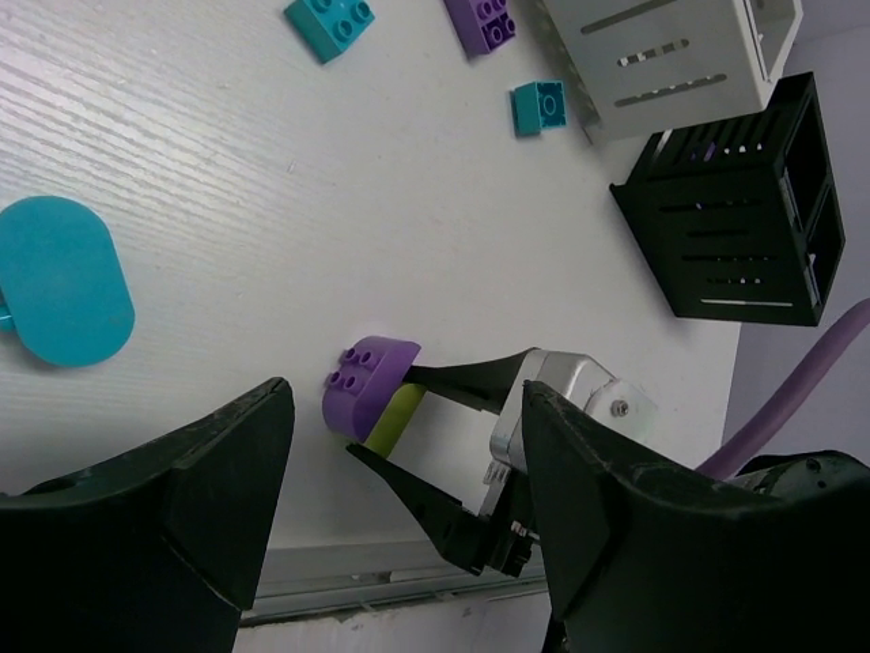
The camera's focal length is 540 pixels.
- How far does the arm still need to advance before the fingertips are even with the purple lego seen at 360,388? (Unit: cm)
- Roughly 7.5 centimeters.
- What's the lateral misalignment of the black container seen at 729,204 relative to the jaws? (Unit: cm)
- Right: 24.6 centimeters.
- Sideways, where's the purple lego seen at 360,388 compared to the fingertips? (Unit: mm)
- Left: 29 millimeters.
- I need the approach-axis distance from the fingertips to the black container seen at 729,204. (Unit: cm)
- Roughly 26.5 centimeters.
